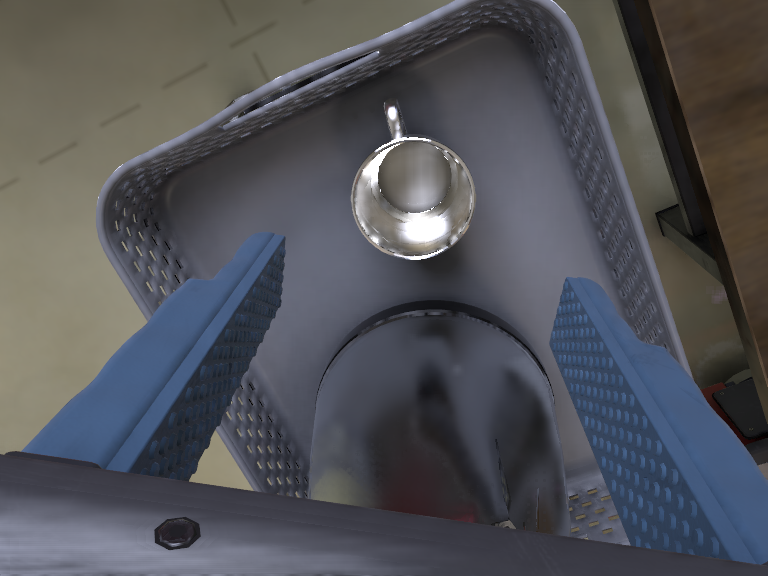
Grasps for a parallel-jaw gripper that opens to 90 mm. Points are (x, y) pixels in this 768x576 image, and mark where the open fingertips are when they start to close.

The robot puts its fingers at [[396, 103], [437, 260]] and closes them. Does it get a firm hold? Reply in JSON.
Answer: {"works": true}

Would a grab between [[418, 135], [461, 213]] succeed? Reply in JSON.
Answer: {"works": false, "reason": "too_narrow"}

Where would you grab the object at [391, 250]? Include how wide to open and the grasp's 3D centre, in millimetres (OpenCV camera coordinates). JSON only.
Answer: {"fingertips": [[335, 182], [493, 190]], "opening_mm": 84, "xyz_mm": [16, -54, 351]}

